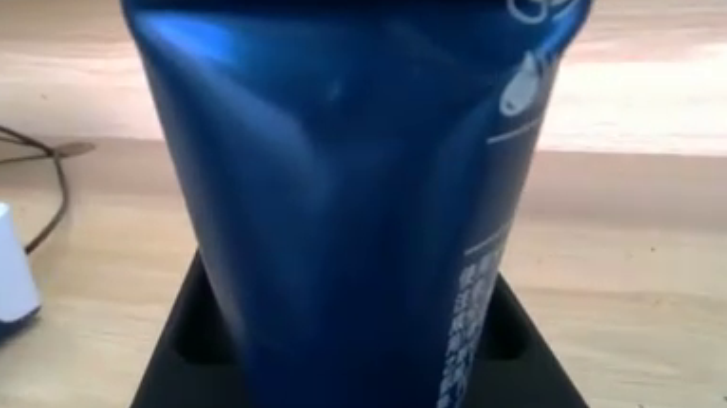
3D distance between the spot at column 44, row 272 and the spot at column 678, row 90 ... 48 cm
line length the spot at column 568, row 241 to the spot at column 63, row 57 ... 49 cm
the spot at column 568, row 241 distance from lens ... 40 cm
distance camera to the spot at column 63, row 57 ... 59 cm
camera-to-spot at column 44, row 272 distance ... 38 cm
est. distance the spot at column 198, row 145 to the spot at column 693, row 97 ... 52 cm
